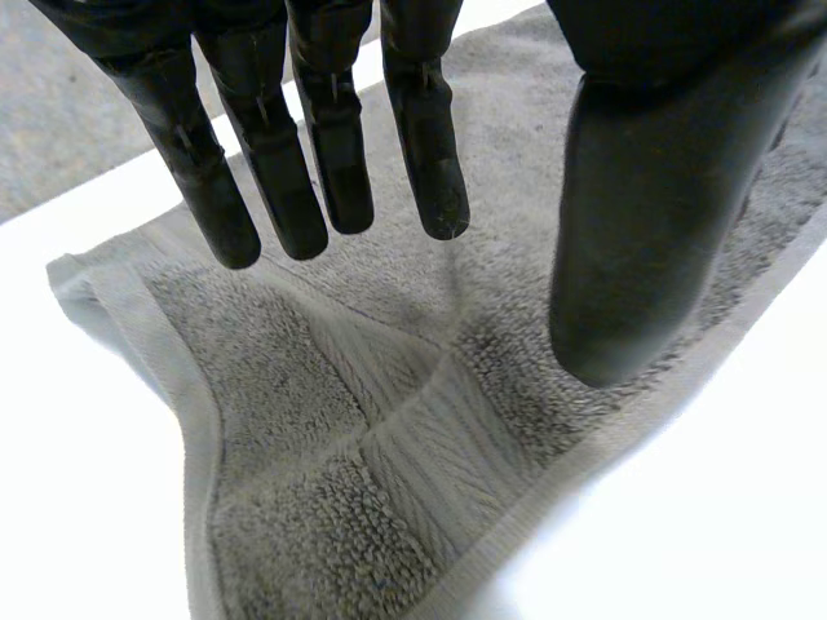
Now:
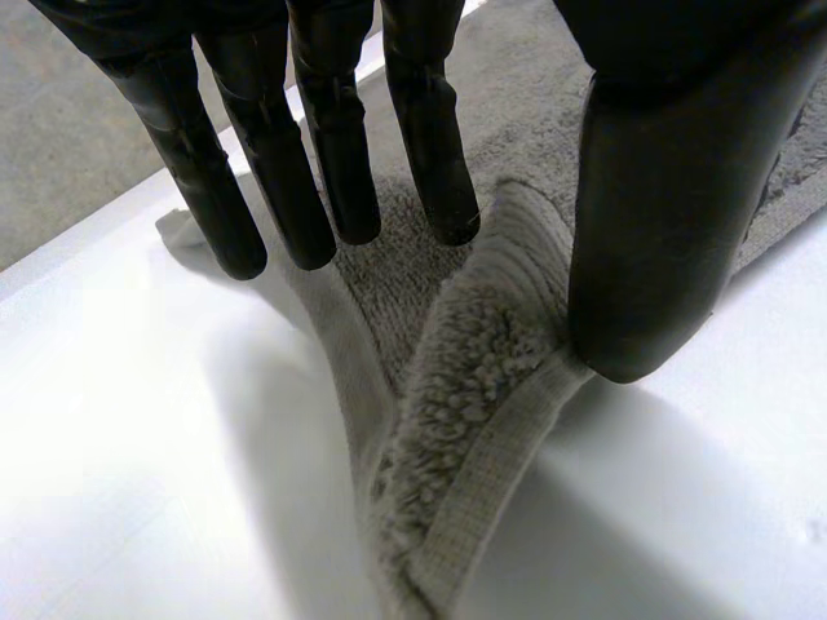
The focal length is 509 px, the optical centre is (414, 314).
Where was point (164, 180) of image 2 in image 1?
[73, 202]
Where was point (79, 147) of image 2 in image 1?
out of view
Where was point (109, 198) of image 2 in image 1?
[12, 214]
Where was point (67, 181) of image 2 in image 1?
out of view
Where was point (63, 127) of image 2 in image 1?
out of view
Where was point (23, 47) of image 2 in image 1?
out of view
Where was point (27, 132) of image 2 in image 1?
out of view
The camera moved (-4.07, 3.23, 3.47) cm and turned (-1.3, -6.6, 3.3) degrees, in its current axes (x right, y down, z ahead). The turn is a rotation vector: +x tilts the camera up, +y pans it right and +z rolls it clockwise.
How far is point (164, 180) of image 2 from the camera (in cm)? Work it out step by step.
In image 1: (73, 202)
Lens distortion: small
Without the rotation = (73, 202) rotated by (1.3, 6.6, -3.3) degrees = (145, 215)
Disparity in y = 215 - 180 = 35 px
Pixels from centre = 215 - 314 = -99 px
Depth = (focal length · move down - pixels from centre · move ahead) / disparity = (509 · 3.23 - (-99) · 3.47) / 35 = (1644.07 - (-343.53)) / 35 = 1987.6 / 35 = 56.8 cm
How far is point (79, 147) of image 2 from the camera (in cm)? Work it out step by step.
In image 1: out of view, so can't triangulate
Depth by eye ≈ 55.3 cm
